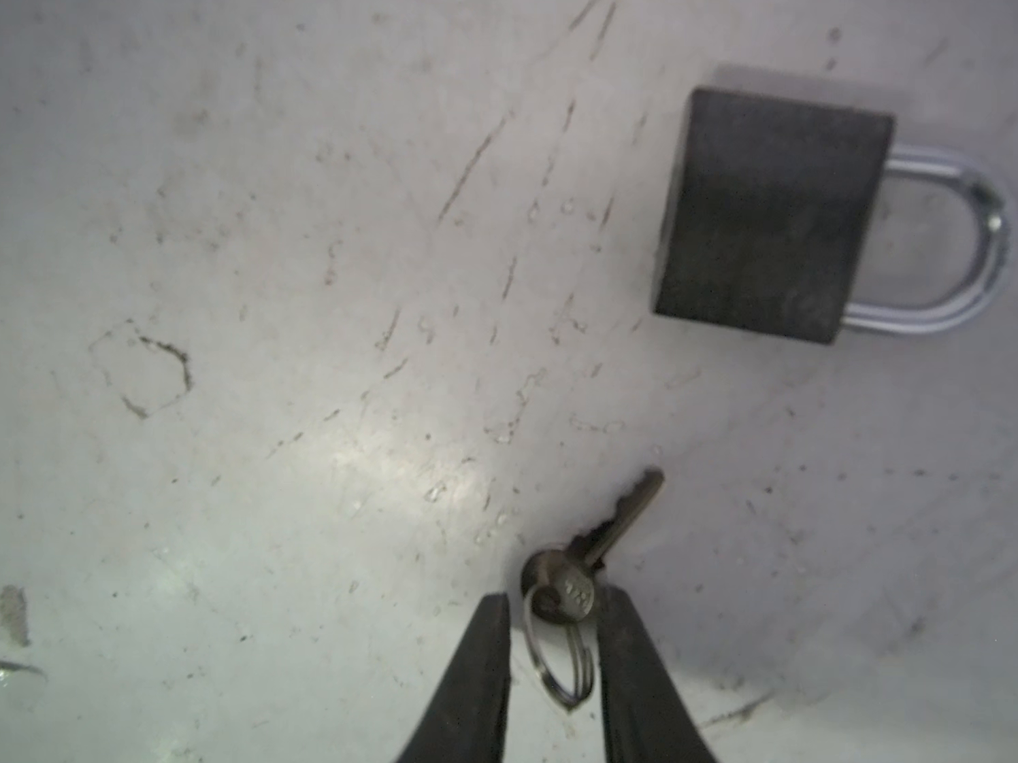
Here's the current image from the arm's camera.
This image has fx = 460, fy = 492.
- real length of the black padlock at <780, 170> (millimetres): 52
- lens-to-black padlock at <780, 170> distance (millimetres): 66
